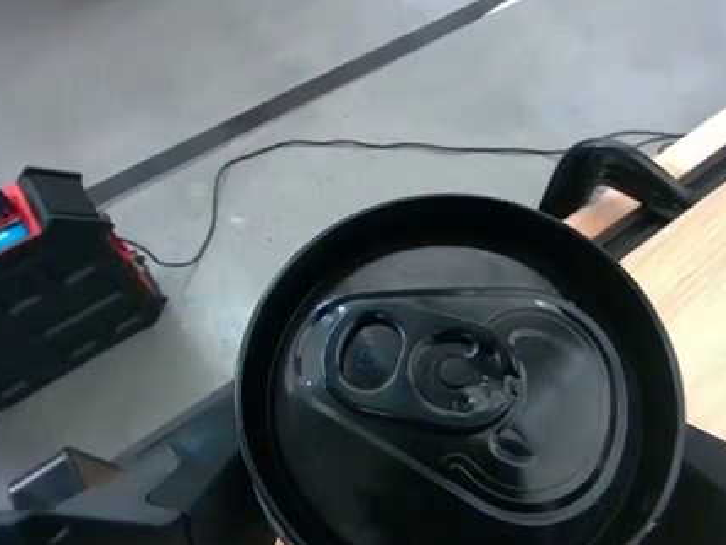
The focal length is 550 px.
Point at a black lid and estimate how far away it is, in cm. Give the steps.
Position in the image: (441, 442)
Edges: (238, 409), (637, 393)
Size in the image = √((637 − 238)² + (409 − 393)²) = 399 px
True size ≈ 5.7 cm
Distance from the camera = focal length × true size / size in the image = 550 × 5.7 / 399 = 7.9 cm
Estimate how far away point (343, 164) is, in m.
1.470
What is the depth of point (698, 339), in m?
0.248
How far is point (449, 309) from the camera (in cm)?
7.8
